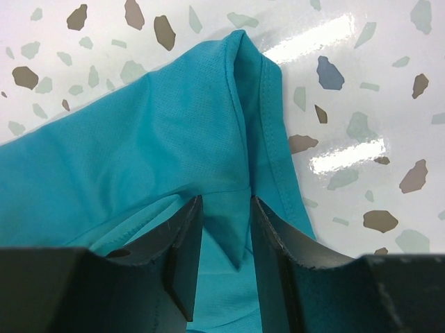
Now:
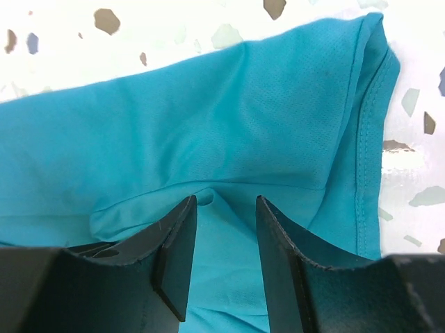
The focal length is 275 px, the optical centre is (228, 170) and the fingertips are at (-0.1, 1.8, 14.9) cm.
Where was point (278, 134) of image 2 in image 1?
[192, 148]
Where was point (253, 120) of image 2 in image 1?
[168, 140]
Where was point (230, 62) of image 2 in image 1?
[139, 93]
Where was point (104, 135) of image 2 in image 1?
[43, 181]
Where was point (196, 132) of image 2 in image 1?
[126, 161]
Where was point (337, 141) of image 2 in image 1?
[243, 143]
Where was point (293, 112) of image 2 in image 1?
[197, 125]
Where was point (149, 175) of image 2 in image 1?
[93, 209]
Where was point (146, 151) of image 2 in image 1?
[85, 188]
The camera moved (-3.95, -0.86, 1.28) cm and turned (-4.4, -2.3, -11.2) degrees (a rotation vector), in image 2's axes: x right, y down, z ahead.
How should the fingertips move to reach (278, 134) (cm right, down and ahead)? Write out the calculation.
Same point in image 1: (192, 148)
Lens distortion: small
With the camera's turn undone = (192, 148) rotated by (4.4, 2.3, 11.2) degrees = (210, 121)
Disparity in x = 210 - 278 = -68 px
Pixels from centre = 210 - 228 = -18 px
Depth = (focal length * move right - pixels from centre * move ahead) / disparity = (275 * (-3.95) - (-18) * 1.28) / (-68) = (-1086.25 - (-23.04)) / (-68) = -1063.21 / (-68) = 15.6 cm
Right of the camera = (x - centre x) * depth / focal length = (278 - 228) * 15.6 / 275 = 2.8 cm
Down from the camera = (y - centre y) * depth / focal length = (134 - 170) * 15.6 / 275 = -2.0 cm
From the fingertips = (right, down, depth) - fingertips = (2.8, -2.0, 15.6) - (-0.1, 1.8, 14.9) = (2.9, -3.8, 0.7) cm
Would closing now pinch that exact spot? no
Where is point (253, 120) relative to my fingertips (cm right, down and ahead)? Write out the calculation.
Same point in image 1: (168, 140)
Lens distortion: small
With the camera's turn undone = (168, 140) rotated by (4.4, 2.3, 11.2) degrees = (188, 109)
Disparity in x = 188 - 253 = -65 px
Pixels from centre = 188 - 228 = -40 px
Depth = (focal length * move right - pixels from centre * move ahead) / disparity = (275 * (-3.95) - (-40) * 1.28) / (-65) = (-1086.25 - (-51.2)) / (-65) = -1035.05 / (-65) = 15.9 cm
Right of the camera = (x - centre x) * depth / focal length = (253 - 228) * 15.9 / 275 = 1.4 cm
Down from the camera = (y - centre y) * depth / focal length = (120 - 170) * 15.9 / 275 = -2.9 cm
From the fingertips = (right, down, depth) - fingertips = (1.4, -2.9, 15.9) - (-0.1, 1.8, 14.9) = (1.5, -4.7, 1.0) cm
Would closing now pinch that exact spot? no
